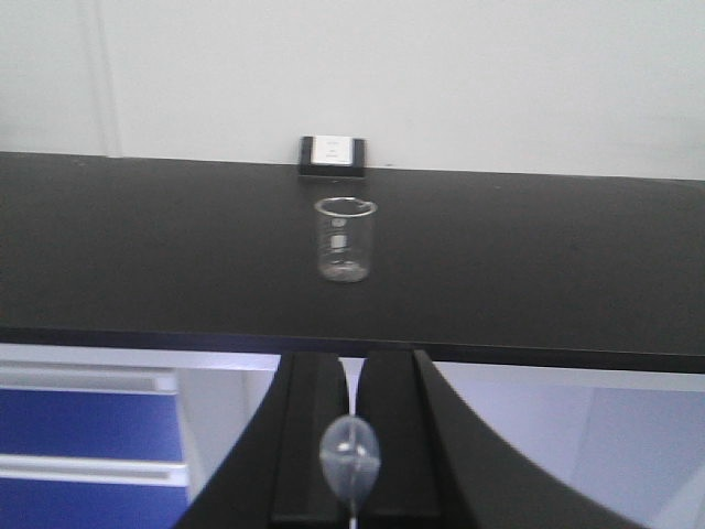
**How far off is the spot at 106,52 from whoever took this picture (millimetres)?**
1185 millimetres.

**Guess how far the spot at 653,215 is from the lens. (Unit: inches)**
40.0 inches.

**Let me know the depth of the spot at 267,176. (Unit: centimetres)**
117.2 centimetres.

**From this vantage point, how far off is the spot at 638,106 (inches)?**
47.6 inches.

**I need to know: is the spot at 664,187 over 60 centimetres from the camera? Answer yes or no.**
Yes.

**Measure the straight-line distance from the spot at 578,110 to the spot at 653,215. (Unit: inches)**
12.6 inches.

